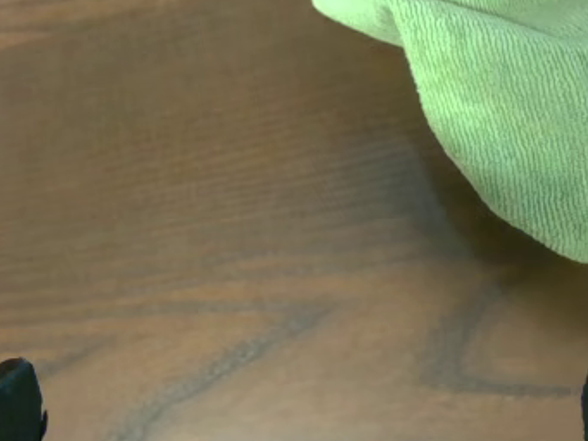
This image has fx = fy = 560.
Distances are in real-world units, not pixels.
If I drew a straight line from pixel (33, 92) to pixel (473, 354), how long would it be? Roughly is fine. Spell it out.
Answer: twenty-six centimetres
I'd like the distance from the camera to pixel (409, 28). Roughly is fine. Spell it out.
Answer: twenty-one centimetres
Given pixel (430, 238) and pixel (38, 43), return the one closer to the camera.
Answer: pixel (430, 238)
Based on this photo, what's the distance between pixel (540, 47) and pixel (409, 28)? Roughly is fine. Spell it out.
Answer: five centimetres
Please tell me the depth of pixel (304, 155) as seen from the camera. Roughly is fine. Spell it out.
Answer: twenty-six centimetres
Estimate the distance between the camera and pixel (33, 92). Roughly is fine. Spell it out.
Answer: thirty-one centimetres
